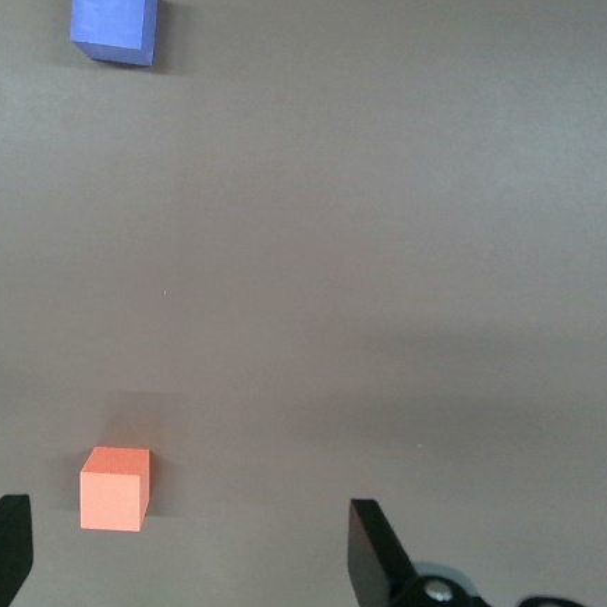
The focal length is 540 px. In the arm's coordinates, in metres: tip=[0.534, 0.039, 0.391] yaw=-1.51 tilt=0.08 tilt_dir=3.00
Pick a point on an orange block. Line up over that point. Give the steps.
Orange block: at (113, 481)
Where the gripper would land: (221, 297)
Offset right in the image: about -0.108 m
Offset up in the image: about -0.173 m
Image right, in the arm's axes = (cos(yaw), sin(yaw)) = (cos(-1.51), sin(-1.51)) = (0.061, -0.998)
Image up, in the arm's axes = (-sin(yaw), cos(yaw)) = (0.998, 0.061)
Move = offset right * image right + offset up * image up = -0.108 * (0.061, -0.998) + (-0.173) * (0.998, 0.061) = (-0.179, 0.097) m
Goal = tip + move = (0.534, 0.039) + (-0.179, 0.097) = (0.355, 0.136) m
Distance to move = sqrt((-0.179)^2 + 0.097^2) = 0.204 m
Lined up already (within 0.02 m)? 0.204 >= 0.02, so no
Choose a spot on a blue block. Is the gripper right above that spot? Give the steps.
Blue block: at (113, 7)
Where the gripper would land: (221, 297)
Offset right in the image: about -0.084 m
Offset up in the image: about 0.252 m
Image right, in the arm's axes = (cos(yaw), sin(yaw)) = (cos(-1.51), sin(-1.51)) = (0.061, -0.998)
Image up, in the arm's axes = (-sin(yaw), cos(yaw)) = (0.998, 0.061)
Move = offset right * image right + offset up * image up = -0.084 * (0.061, -0.998) + 0.252 * (0.998, 0.061) = (0.246, 0.099) m
Goal = tip + move = (0.534, 0.039) + (0.246, 0.099) = (0.780, 0.138) m
Distance to move = sqrt(0.246^2 + 0.099^2) = 0.265 m
Lined up (within 0.02 m)? 0.265 >= 0.02, so no
